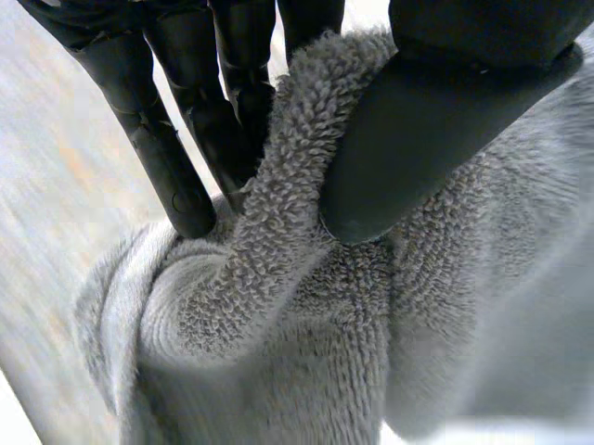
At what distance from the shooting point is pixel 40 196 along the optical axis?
551 millimetres

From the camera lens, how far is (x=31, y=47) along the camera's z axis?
22.34 inches

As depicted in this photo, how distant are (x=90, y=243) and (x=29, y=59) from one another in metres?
0.305

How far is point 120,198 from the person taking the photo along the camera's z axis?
569 mm

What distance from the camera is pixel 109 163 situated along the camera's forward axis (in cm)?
57.1

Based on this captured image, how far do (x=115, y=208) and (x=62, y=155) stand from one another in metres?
0.115

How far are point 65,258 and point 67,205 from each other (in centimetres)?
8.1

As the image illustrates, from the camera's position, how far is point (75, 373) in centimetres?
53.4

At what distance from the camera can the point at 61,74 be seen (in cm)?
57.1

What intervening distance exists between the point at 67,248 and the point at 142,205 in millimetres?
128

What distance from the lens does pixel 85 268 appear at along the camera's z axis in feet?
1.806

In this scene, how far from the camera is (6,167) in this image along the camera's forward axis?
21.56 inches

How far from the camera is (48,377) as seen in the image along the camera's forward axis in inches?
20.83

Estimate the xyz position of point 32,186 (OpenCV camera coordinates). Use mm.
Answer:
(-404, -59, 550)

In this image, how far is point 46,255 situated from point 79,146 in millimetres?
175

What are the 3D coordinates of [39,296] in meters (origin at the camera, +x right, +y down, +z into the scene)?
(-0.385, 0.105, 0.538)

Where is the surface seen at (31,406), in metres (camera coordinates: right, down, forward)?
(-0.385, 0.262, 0.521)

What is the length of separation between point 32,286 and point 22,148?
0.694 feet
